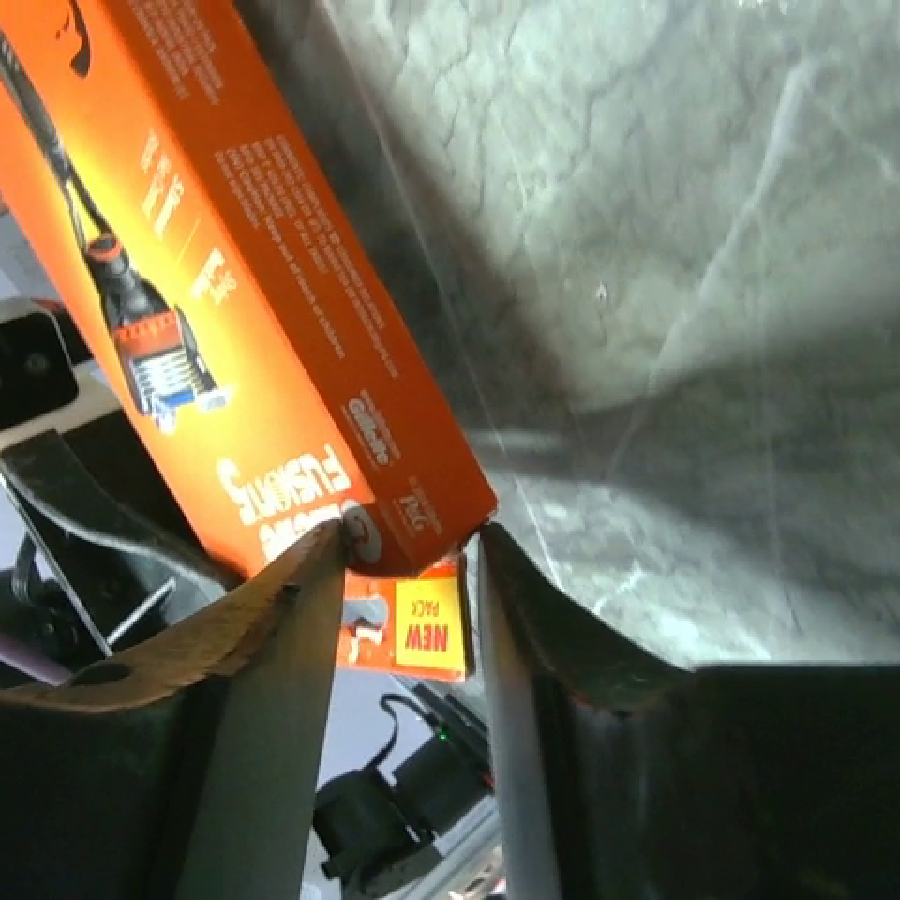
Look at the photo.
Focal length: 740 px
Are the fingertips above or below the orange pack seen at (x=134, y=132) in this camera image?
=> The fingertips appear below the orange pack seen at (x=134, y=132) in the camera image.
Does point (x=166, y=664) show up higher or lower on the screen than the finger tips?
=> In the photo, point (x=166, y=664) appears lower than the finger tips.
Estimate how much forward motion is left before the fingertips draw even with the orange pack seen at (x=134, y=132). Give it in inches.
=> About 2.0 inches.
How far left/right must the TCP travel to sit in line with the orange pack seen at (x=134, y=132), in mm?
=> It's 51 millimetres left.
